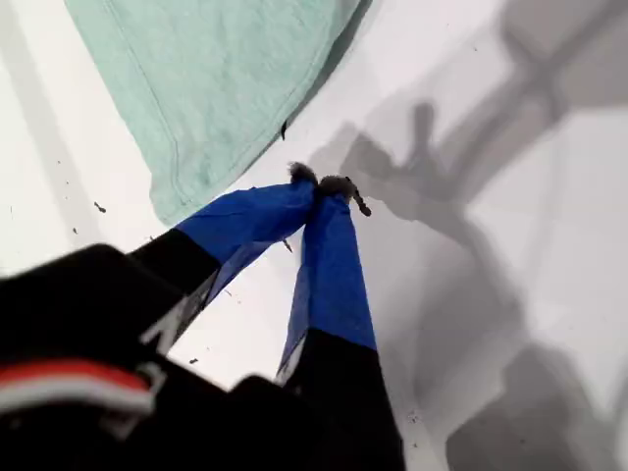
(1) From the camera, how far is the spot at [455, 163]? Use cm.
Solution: 14.0 cm
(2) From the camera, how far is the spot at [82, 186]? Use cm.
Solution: 25.0 cm
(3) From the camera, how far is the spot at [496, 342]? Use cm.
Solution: 15.2 cm
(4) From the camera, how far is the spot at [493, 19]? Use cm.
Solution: 12.3 cm
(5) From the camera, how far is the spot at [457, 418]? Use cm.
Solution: 16.9 cm
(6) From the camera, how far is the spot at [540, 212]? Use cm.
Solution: 13.2 cm
